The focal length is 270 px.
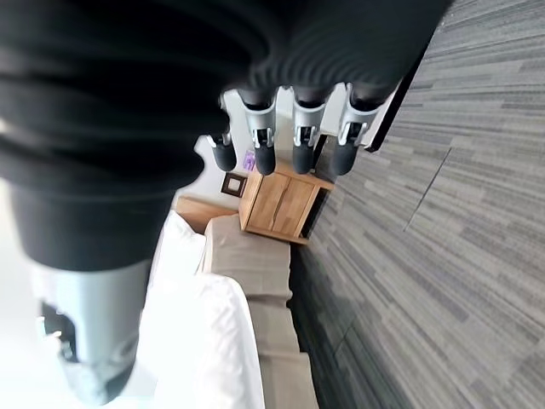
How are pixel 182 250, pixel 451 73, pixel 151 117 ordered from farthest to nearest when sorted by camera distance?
pixel 182 250 > pixel 451 73 > pixel 151 117

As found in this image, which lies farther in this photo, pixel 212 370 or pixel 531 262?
pixel 212 370

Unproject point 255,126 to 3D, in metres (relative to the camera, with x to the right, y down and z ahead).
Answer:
(-0.003, -0.053, 0.158)

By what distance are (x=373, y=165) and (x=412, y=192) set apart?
0.27m

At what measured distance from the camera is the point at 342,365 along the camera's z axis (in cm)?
102.6

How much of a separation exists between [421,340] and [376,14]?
0.91m

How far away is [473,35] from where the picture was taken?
0.83m

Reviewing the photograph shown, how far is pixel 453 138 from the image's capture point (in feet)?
2.68

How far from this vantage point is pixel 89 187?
6.1cm

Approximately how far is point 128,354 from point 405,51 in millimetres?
144

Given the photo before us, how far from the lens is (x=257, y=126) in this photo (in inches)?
6.20

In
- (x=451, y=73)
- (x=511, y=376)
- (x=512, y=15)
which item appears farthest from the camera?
(x=451, y=73)

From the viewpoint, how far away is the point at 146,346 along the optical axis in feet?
3.37

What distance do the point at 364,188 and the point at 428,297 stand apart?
1.730 ft

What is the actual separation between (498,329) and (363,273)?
0.47 m

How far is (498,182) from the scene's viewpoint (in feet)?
2.19

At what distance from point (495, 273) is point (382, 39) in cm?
78.2

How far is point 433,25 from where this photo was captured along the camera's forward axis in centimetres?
7.1

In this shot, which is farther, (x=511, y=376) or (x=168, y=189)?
(x=511, y=376)

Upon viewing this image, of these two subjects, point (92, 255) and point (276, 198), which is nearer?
point (92, 255)

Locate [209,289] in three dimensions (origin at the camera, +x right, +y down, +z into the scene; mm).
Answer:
(-181, 263, 980)

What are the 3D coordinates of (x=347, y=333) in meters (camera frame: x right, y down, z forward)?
(0.339, 0.451, 1.046)

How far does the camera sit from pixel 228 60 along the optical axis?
0.06 m
